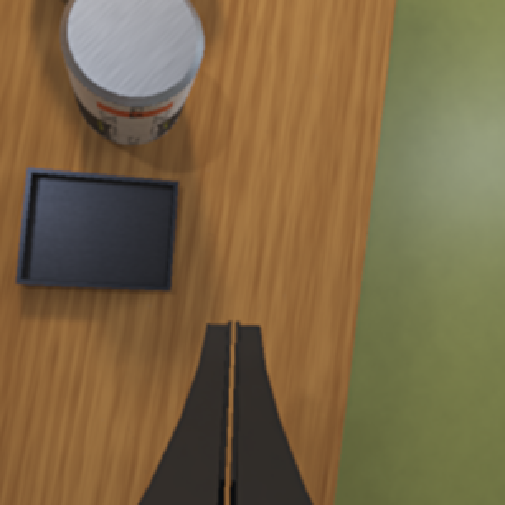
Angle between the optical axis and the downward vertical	13°
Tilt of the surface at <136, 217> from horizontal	0°
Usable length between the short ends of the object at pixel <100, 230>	9 cm
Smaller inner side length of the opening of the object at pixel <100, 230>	7 cm
